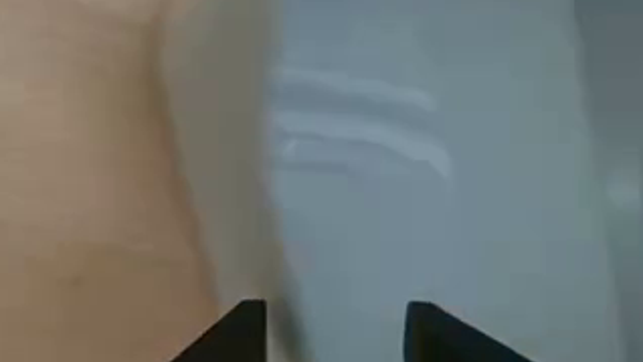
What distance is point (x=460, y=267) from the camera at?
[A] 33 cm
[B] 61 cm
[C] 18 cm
[C]
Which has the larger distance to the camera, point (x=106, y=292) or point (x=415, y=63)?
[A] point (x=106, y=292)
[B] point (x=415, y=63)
[B]
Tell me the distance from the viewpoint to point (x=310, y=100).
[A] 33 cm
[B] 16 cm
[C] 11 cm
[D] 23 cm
[B]
